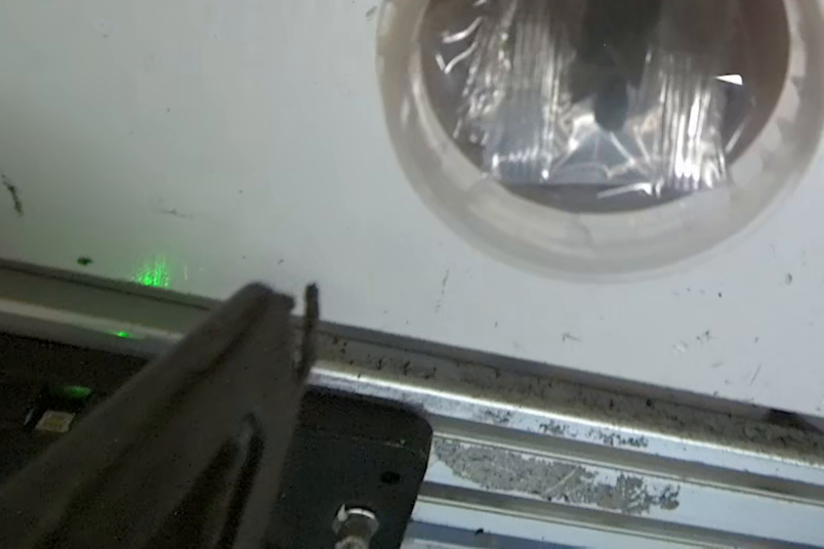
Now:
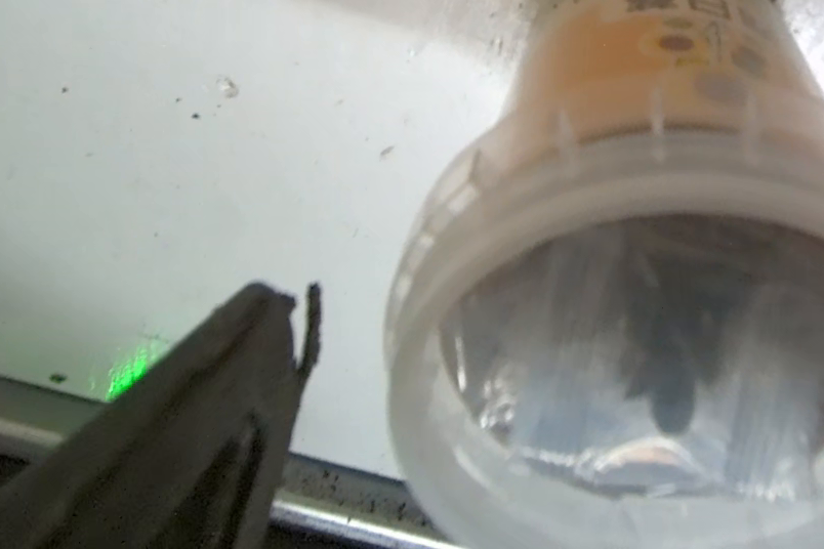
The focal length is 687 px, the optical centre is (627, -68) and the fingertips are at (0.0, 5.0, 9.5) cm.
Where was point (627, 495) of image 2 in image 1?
[583, 204]
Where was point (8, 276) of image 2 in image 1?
[35, 164]
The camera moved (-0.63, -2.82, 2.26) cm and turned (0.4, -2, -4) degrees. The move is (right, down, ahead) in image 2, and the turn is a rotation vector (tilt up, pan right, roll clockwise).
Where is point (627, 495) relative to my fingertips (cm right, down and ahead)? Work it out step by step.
Match in image 1: (583, 204)
Lens distortion: small
With the camera's turn undone = (583, 204) rotated by (-0.4, 2, 4) degrees = (588, 206)
Parallax in y = 206 − 495 = -289 px
Pixels from centre = 206 − (-68) = 274 px
Depth = (focal length × move down − pixels from centre × move ahead) / parallax = (687 × (-2.82) − 274 × 2.26) / (-289) = (-1937.34 − 619.24) / (-289) = -2556.58 / (-289) = 8.8 cm
Right of the camera ≈ 0.0 cm
Down from the camera ≈ 6.8 cm
Offset = (right, down, depth) − fingertips = (0.0, 6.8, 8.8) − (0.0, 5.0, 9.5) = (0.0, 1.8, -0.7) cm
Would closing now pinch that exact spot? maybe
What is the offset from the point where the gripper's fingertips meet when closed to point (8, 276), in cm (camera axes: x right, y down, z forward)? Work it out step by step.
Match in image 1: (35, 164)
Lens distortion: small
With the camera's turn undone = (35, 164) rotated by (-0.4, 2, 4) degrees = (60, 123)
Parallax in y = 123 − 276 = -153 px
Pixels from centre = 123 − (-68) = 191 px
Depth = (focal length × move down − pixels from centre × move ahead) / parallax = (687 × (-2.82) − 191 × 2.26) / (-153) = (-1937.34 − 431.66) / (-153) = -2369 / (-153) = 15.5 cm
Right of the camera ≈ -14.0 cm
Down from the camera ≈ 7.3 cm
Offset = (right, down, depth) − fingertips = (-14.0, 7.3, 15.5) − (0.0, 5.0, 9.5) = (-14.0, 2.3, 6.0) cm
Would closing now pinch that exact spot? no
